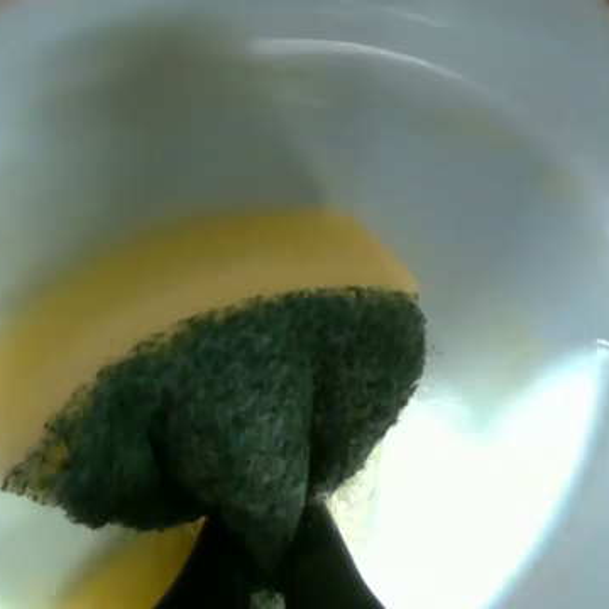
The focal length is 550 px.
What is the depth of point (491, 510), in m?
0.12
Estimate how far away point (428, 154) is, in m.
0.09
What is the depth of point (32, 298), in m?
0.08
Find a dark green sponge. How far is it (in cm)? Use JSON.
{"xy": [225, 425], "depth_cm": 7.4}
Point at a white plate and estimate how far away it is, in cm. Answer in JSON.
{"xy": [493, 120], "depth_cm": 9.1}
